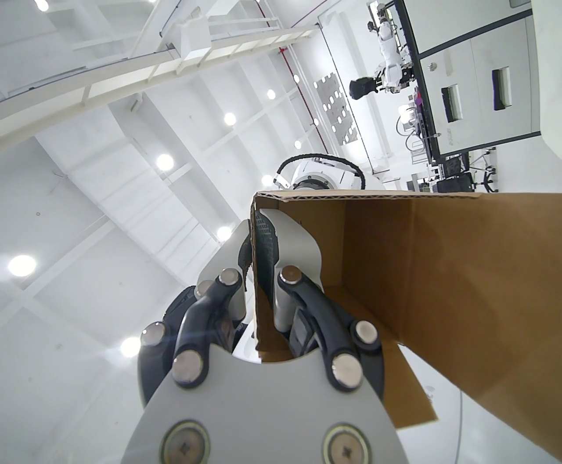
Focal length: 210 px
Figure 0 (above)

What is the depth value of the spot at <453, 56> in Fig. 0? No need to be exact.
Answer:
2 ft
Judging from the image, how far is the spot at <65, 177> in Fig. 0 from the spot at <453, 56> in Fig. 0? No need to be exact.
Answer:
21 ft
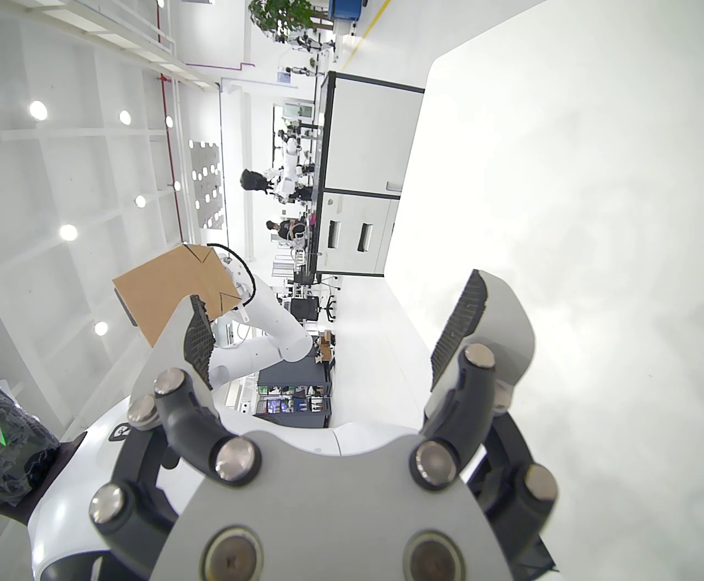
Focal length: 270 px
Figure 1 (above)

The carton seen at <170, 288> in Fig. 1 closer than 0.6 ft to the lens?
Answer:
No
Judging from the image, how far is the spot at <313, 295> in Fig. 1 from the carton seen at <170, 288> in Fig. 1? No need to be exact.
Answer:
18 ft
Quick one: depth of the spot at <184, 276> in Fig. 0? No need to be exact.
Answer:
15 ft
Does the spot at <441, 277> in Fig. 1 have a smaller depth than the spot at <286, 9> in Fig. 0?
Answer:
Yes
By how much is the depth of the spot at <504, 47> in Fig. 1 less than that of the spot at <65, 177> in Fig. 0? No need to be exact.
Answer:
13 ft
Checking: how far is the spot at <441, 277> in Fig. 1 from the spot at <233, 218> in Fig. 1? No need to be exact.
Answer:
24 ft
